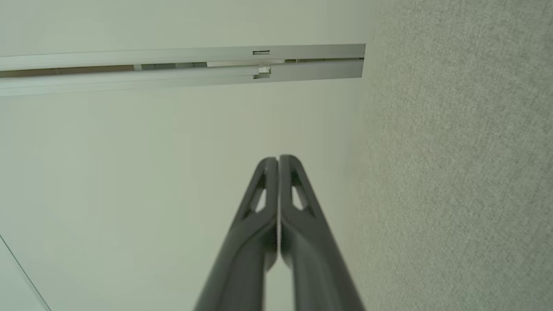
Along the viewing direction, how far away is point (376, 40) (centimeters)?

36.5 cm.

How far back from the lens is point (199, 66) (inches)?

28.3 in.

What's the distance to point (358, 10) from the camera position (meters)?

0.675 m.

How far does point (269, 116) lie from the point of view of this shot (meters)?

0.786 m.

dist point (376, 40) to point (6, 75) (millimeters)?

701 mm.

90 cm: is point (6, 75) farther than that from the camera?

Nope.

